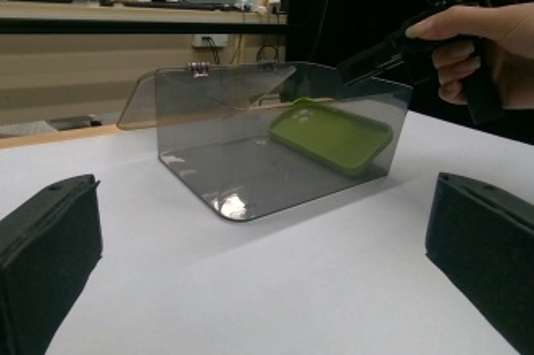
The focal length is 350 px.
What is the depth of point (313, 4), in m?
1.441
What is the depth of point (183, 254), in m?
0.254
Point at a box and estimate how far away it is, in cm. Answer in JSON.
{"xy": [278, 137], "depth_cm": 27.6}
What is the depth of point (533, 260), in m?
0.063
